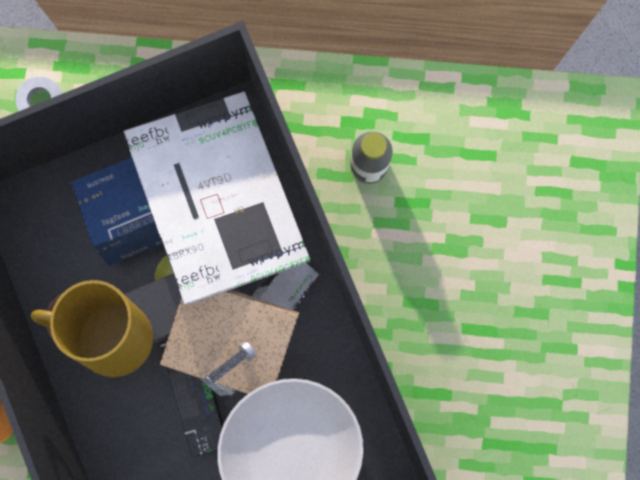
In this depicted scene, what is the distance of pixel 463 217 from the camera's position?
57.24 inches

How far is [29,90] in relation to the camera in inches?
57.23

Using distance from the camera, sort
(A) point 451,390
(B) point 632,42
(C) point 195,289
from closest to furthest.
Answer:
1. (C) point 195,289
2. (A) point 451,390
3. (B) point 632,42

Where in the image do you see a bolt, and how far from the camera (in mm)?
(232, 362), 1268 mm

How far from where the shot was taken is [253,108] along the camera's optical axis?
1467 millimetres

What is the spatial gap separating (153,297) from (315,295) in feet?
0.74

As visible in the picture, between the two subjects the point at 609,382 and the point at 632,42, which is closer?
the point at 609,382

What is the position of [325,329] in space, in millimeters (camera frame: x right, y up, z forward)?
(7, -114, 1434)

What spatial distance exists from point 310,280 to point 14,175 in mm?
411

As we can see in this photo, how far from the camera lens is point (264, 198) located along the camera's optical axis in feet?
4.29

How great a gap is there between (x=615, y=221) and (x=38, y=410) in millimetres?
759

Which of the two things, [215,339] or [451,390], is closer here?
[215,339]

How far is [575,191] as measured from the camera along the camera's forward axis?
1.46m

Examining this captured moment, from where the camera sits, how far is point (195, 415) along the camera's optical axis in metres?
1.38

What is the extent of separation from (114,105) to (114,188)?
0.11 meters

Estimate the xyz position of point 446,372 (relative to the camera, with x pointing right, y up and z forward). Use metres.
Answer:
(0.161, -0.169, 1.431)

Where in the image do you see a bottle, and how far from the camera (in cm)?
[371, 157], 133.3 cm

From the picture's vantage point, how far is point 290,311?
1.30m

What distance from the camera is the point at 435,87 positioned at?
147.4 centimetres
